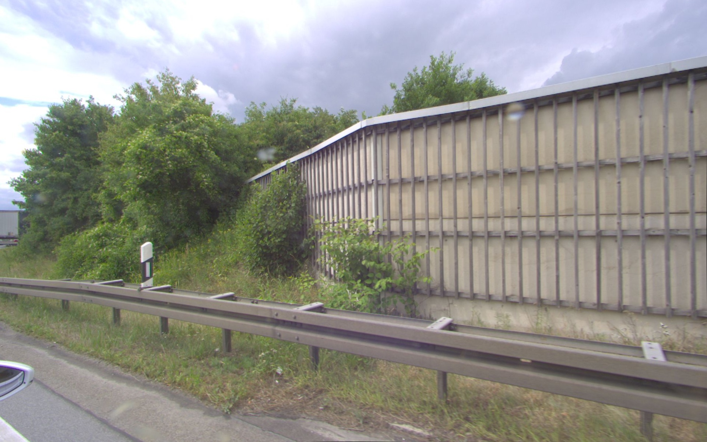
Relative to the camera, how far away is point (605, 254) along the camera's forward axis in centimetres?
407

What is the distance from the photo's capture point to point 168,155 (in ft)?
35.4

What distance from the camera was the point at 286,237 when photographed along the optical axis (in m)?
7.52

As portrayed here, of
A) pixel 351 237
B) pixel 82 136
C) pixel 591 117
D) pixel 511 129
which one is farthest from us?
pixel 82 136

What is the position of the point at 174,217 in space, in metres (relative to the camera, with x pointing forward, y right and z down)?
(11.64, -5.78, -0.32)

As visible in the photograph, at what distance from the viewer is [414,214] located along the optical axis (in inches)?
204

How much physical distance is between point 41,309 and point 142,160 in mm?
5476

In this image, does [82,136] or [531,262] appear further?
[82,136]

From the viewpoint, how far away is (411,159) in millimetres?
5189

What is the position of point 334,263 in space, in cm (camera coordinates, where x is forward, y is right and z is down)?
(638, -34, 61)

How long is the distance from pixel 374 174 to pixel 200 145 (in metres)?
8.02

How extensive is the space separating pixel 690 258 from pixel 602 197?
0.98 m

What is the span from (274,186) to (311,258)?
6.55 feet

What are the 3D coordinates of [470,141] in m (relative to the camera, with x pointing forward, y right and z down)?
(4.78, 1.54, -1.09)

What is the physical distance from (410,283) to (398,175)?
5.12 ft

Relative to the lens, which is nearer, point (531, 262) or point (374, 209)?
point (531, 262)

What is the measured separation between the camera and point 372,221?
5669 mm

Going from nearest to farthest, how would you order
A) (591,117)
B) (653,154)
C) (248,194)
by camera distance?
(653,154)
(591,117)
(248,194)

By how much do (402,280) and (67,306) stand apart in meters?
6.16

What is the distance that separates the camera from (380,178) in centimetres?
551

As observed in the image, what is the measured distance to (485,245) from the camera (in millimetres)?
4710

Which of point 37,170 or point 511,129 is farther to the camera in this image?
point 37,170

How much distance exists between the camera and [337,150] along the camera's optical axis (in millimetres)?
6510
